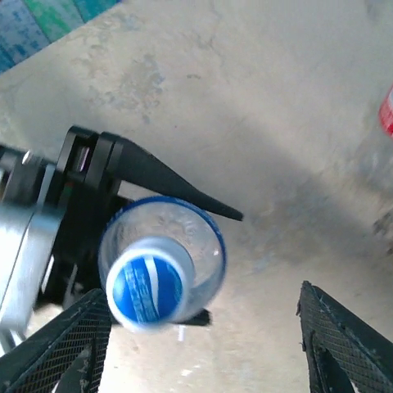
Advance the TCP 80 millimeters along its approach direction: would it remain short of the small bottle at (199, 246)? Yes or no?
No
